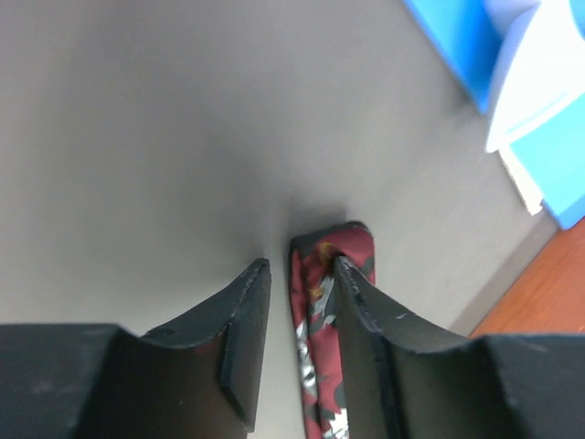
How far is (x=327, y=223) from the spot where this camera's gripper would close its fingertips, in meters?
0.022

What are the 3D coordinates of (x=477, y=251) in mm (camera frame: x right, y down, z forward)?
(104, 18, 204)

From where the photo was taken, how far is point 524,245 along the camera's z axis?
0.220 m

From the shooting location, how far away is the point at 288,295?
160 millimetres

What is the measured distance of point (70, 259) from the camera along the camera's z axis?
0.119 m

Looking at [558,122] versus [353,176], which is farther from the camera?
[558,122]

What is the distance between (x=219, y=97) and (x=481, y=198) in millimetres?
145

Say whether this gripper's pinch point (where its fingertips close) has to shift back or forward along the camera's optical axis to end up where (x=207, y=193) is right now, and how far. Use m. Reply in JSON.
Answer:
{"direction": "back", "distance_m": 0.020}

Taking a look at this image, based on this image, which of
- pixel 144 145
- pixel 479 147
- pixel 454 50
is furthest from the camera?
pixel 479 147

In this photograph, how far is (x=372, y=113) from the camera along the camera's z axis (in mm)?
145

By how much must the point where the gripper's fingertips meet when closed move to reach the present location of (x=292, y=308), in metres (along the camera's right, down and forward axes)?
(-0.003, 0.020, 0.009)

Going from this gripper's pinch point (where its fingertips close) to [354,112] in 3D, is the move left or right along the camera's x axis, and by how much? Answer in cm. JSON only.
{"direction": "right", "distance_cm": 2.2}

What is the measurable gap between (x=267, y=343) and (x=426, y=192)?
4.09 inches

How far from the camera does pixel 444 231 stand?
18.7cm

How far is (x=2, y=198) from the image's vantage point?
105 mm

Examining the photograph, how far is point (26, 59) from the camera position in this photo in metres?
0.097

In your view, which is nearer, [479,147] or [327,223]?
[327,223]

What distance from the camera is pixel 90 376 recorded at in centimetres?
3.2

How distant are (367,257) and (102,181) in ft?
0.343

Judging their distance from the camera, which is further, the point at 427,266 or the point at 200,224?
the point at 427,266

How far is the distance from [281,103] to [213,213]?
0.047m

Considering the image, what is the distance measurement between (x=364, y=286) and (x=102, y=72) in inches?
3.95

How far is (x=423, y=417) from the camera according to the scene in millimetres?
45

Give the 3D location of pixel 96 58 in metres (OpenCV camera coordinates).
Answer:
(-0.058, -0.047, 0.103)

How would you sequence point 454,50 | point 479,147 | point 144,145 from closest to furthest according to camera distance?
point 144,145 < point 454,50 < point 479,147

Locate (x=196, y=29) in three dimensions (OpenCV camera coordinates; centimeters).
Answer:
(-3.1, -5.9, 11.0)

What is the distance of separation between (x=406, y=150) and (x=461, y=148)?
3.3 centimetres
